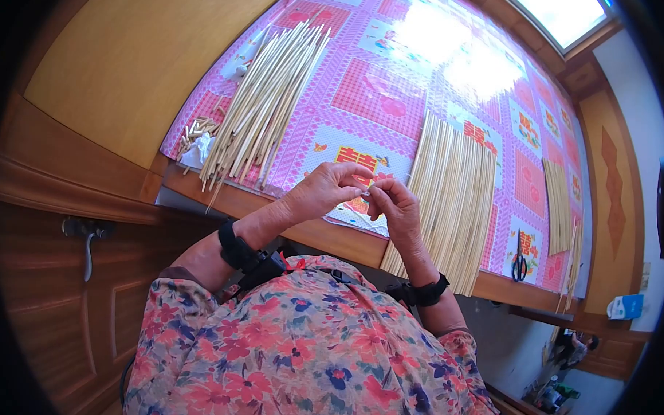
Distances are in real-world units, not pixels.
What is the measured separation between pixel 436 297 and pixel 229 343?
0.298m

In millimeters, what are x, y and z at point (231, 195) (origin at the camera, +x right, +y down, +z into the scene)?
(-258, -32, 536)

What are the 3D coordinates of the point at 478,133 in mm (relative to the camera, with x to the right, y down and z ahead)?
(551, -280, 682)

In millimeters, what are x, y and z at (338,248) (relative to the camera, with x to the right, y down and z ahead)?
(17, 104, 561)

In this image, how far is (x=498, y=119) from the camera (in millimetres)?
721

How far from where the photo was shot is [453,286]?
1.865ft

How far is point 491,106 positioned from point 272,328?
1085mm

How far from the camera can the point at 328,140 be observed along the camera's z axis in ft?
1.944

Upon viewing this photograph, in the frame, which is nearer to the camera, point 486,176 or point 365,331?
point 365,331

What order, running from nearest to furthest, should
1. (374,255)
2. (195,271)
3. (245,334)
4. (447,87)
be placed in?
1. (245,334)
2. (195,271)
3. (374,255)
4. (447,87)

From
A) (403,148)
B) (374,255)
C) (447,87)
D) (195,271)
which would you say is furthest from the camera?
(447,87)

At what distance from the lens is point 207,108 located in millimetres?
551

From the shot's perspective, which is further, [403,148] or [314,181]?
[403,148]

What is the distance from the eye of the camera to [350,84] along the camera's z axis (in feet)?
2.069

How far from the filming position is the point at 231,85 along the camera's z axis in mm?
567

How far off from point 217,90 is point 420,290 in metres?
0.732

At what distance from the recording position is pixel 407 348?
19.0cm

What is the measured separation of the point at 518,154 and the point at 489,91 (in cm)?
31.6

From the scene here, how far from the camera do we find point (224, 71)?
0.554 metres

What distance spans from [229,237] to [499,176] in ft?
2.876

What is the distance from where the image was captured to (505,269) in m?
0.610

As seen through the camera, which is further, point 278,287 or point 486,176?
point 486,176

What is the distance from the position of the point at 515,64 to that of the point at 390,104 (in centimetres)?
117.8
